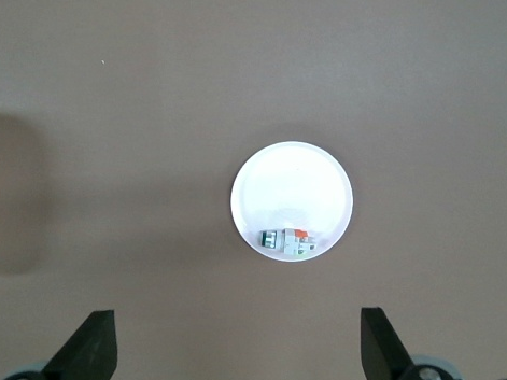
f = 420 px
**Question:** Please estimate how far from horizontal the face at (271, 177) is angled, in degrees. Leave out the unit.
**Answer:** 3

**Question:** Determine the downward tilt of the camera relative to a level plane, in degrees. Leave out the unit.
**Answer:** 80

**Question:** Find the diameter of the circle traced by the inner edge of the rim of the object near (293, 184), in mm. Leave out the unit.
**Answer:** 172

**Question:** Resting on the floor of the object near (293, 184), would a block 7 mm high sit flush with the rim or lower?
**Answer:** yes

